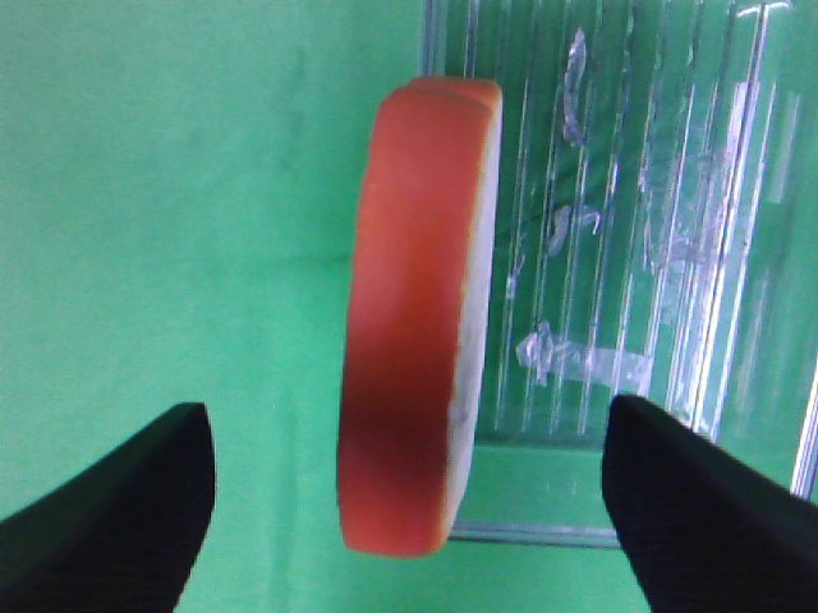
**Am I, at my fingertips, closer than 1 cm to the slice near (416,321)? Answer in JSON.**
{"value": false}

